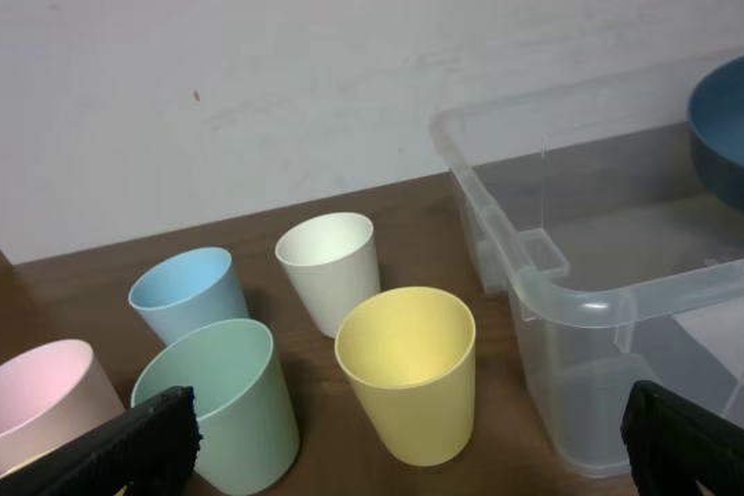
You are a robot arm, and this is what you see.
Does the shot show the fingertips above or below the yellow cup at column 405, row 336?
below
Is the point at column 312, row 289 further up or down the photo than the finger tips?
up
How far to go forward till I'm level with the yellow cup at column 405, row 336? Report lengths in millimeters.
158 mm
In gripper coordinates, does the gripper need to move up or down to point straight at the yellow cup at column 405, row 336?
down
